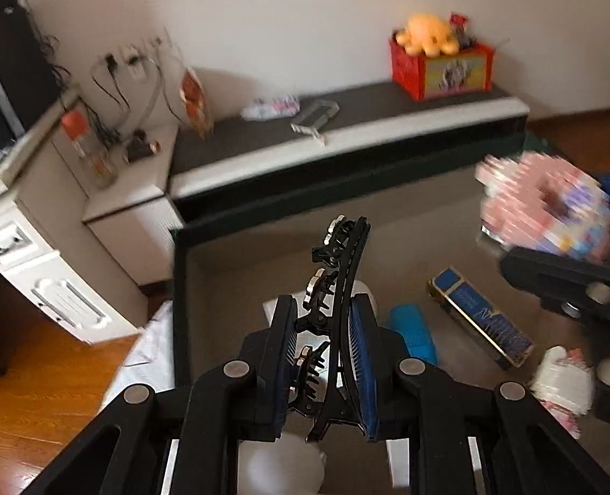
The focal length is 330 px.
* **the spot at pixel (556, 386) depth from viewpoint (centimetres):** 12
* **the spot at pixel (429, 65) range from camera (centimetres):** 85
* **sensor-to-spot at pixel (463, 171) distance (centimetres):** 21
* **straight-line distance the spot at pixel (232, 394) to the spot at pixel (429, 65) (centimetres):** 104
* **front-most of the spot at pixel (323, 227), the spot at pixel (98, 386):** spot at pixel (323, 227)
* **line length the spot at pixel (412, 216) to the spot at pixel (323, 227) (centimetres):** 7
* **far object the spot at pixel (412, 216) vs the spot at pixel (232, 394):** spot at pixel (412, 216)
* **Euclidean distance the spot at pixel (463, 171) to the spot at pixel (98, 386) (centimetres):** 122
